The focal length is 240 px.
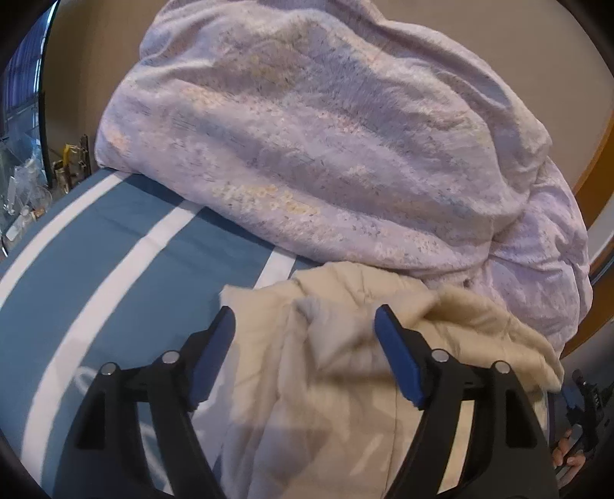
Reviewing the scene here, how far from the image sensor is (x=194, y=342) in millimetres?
80

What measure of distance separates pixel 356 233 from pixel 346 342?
144 millimetres

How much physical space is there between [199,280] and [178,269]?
24 millimetres

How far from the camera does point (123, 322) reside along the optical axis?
14.7 cm

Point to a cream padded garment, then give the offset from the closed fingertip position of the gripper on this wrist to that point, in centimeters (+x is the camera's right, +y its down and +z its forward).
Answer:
(345,364), offset (2.4, 3.3, -0.1)

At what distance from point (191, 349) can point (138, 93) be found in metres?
0.296

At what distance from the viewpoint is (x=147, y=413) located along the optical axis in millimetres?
112

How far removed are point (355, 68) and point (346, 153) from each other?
0.092 metres

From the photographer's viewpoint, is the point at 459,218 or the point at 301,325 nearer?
the point at 301,325

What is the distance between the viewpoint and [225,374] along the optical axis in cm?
12.9

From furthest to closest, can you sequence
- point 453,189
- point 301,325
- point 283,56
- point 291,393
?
point 453,189
point 283,56
point 301,325
point 291,393

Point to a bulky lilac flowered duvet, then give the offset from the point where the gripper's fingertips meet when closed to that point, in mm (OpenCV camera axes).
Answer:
[326, 153], offset (21, -132, 90)

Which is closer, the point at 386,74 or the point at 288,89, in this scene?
the point at 386,74

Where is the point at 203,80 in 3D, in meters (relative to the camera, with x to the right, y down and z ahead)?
(-0.111, -0.185, 0.189)

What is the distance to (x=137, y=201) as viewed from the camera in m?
0.227

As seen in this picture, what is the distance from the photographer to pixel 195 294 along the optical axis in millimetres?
194

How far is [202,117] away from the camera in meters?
0.201

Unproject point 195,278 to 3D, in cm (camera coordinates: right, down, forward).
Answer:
(-10.3, 2.6, 20.4)

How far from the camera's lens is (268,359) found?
0.462 ft
